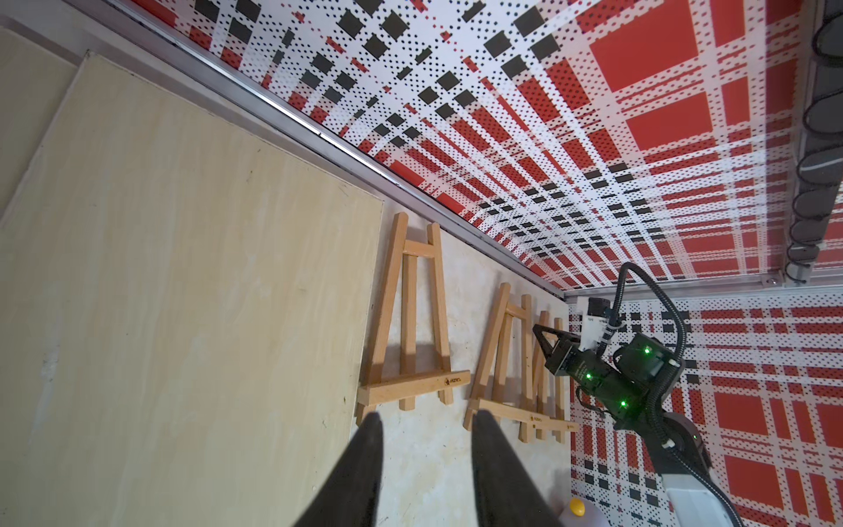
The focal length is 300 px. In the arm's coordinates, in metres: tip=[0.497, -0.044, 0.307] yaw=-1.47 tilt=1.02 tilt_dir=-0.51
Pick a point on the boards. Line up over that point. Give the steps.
Boards: at (338, 299)
Spot straight below the gripper: (232, 383)
Offset right in the image: about 0.101 m
Offset up in the image: about 0.089 m
Image right, in the arm's axes = (cos(yaw), sin(yaw)) = (cos(-1.47), sin(-1.47)) = (0.101, -0.995)
Image up, in the arm's axes = (-sin(yaw), cos(yaw)) = (0.995, 0.101)
Move = offset right * image right + offset up * image up = 0.101 * (0.101, -0.995) + 0.089 * (0.995, 0.101) = (0.099, -0.092) m
Goal = tip + move = (0.497, -0.044) + (0.099, -0.092) = (0.596, -0.136) m
Distance to move = sqrt(0.099^2 + (-0.092)^2) = 0.135 m
Lined up before the move (within 0.02 m)? 0.135 >= 0.02, so no
